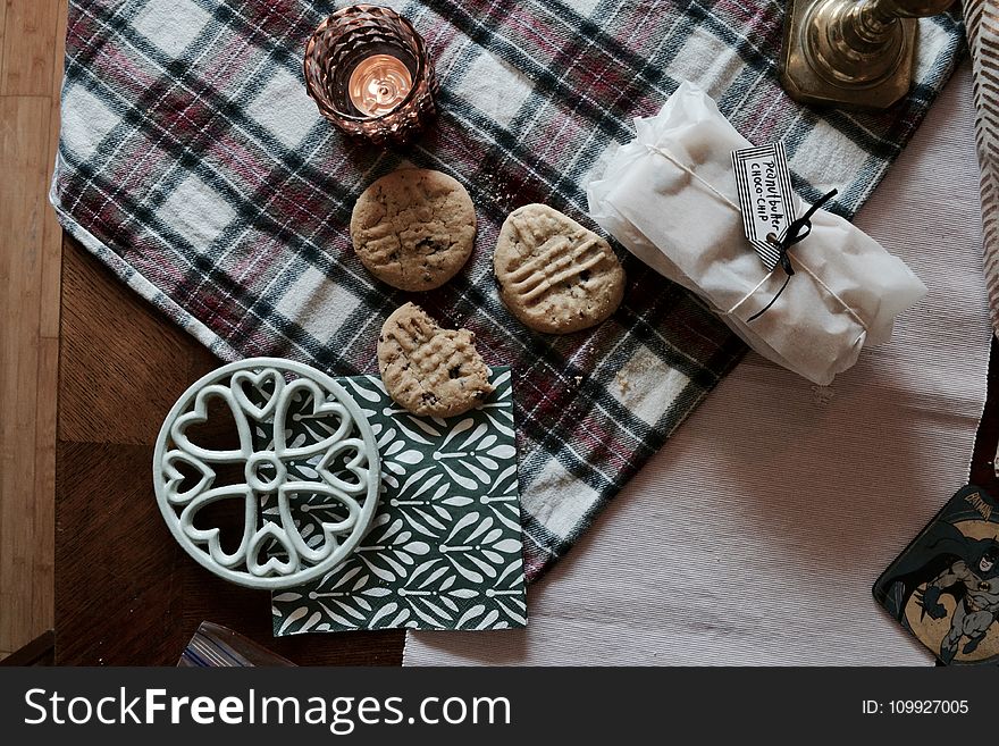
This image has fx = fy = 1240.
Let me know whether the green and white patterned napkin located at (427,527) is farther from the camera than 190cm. no
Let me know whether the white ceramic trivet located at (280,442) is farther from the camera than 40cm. yes
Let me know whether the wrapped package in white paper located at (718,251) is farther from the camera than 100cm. no
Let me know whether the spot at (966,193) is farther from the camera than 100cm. no
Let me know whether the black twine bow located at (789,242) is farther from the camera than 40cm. yes
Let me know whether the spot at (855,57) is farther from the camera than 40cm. yes
